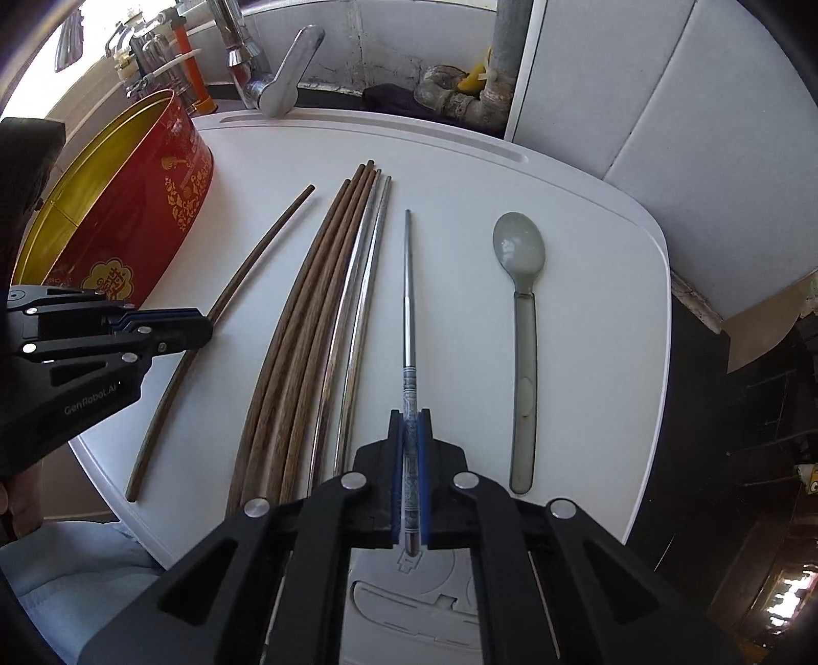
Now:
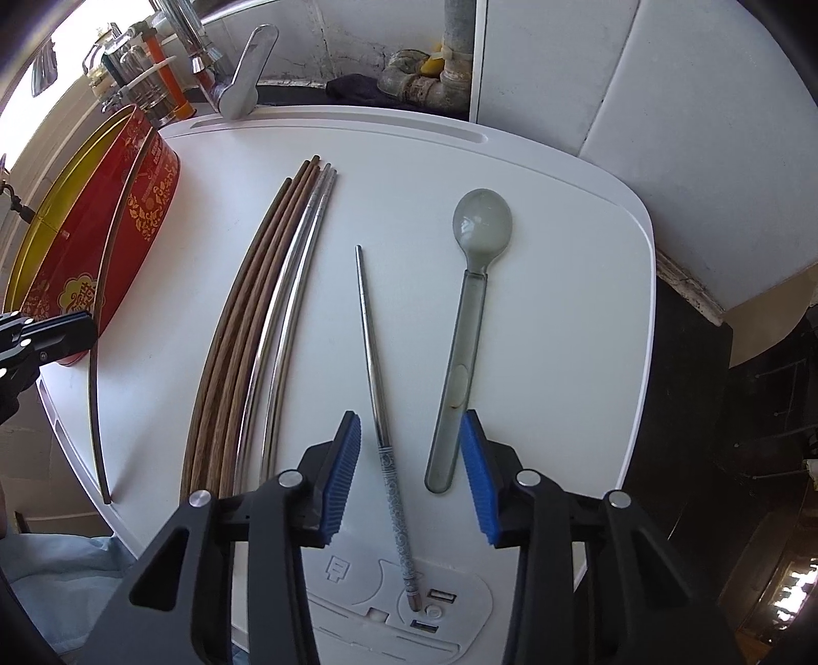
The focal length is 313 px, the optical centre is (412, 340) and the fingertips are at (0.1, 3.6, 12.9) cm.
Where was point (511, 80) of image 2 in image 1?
[551, 107]
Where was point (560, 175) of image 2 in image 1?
[592, 197]
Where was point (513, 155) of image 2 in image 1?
[550, 176]
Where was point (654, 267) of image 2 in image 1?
[669, 284]
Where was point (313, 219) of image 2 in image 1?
[375, 221]
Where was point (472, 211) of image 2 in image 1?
[510, 232]
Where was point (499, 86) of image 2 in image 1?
[539, 112]
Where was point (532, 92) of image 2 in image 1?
[568, 120]
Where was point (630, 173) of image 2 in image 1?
[648, 197]
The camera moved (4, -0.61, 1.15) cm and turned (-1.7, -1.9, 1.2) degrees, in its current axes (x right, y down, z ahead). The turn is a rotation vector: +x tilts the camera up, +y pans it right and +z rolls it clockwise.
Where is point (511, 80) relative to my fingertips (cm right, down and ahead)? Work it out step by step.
In image 1: (551, 107)
Lens distortion: too large to triangulate
Depth ≈ 15.4 cm
Right of the camera ≈ 6.9 cm
Down from the camera ≈ -18.1 cm
Offset = (right, down, depth) - fingertips = (6.9, -18.1, 15.4) - (0.1, 3.6, 12.9) = (6.8, -21.7, 2.5) cm
Would the fingertips close on that exact spot? no
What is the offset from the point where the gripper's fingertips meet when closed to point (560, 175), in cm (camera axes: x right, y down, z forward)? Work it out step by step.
In image 1: (592, 197)
Lens distortion: too large to triangulate
Depth ≈ 17.0 cm
Right of the camera ≈ 9.8 cm
Down from the camera ≈ -10.9 cm
Offset = (right, down, depth) - fingertips = (9.8, -10.9, 17.0) - (0.1, 3.6, 12.9) = (9.7, -14.5, 4.1) cm
Would the fingertips close on that exact spot? no
